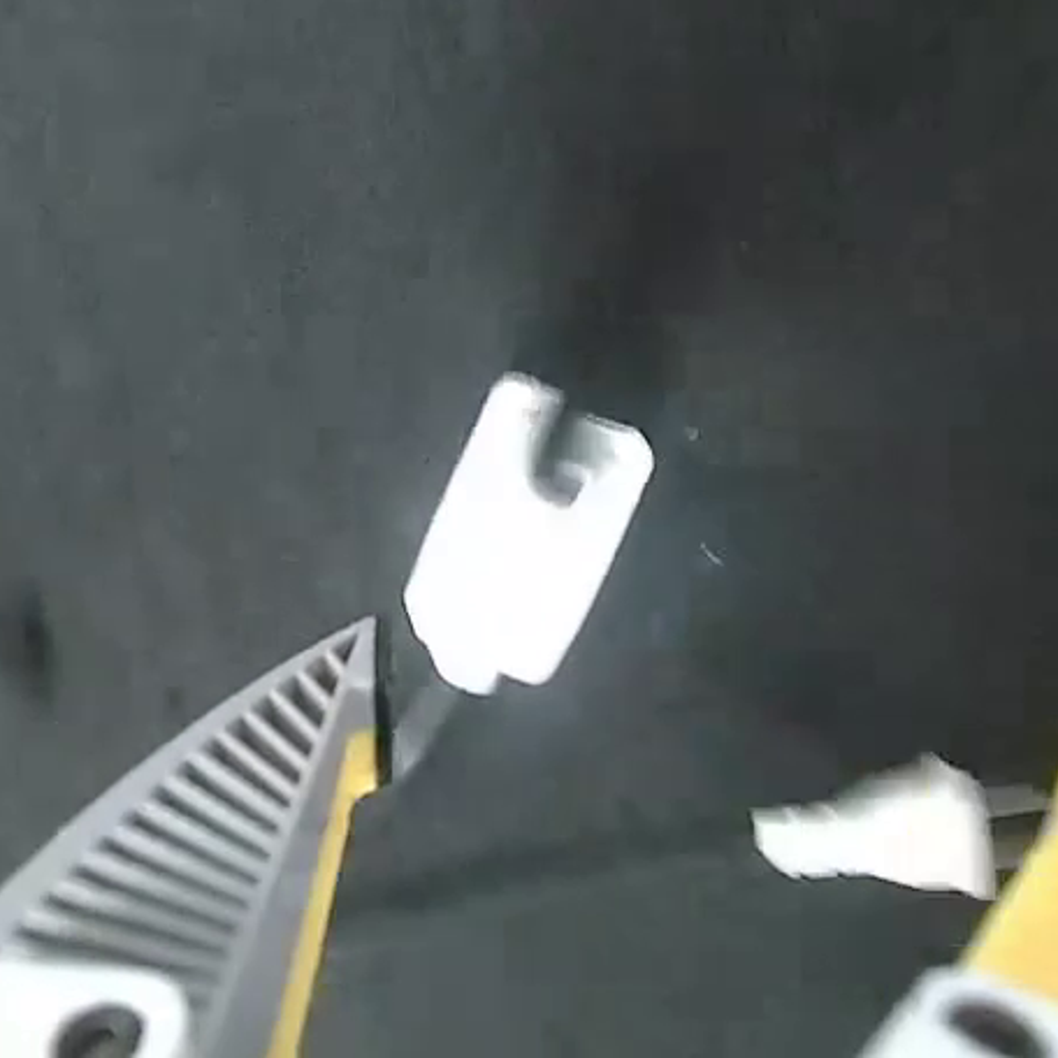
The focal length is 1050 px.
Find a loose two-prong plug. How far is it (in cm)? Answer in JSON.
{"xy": [873, 827], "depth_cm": 22.3}
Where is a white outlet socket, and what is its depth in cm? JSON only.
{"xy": [525, 537], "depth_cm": 19.2}
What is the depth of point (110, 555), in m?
0.218
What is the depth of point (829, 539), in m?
0.208
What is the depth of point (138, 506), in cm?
21.5
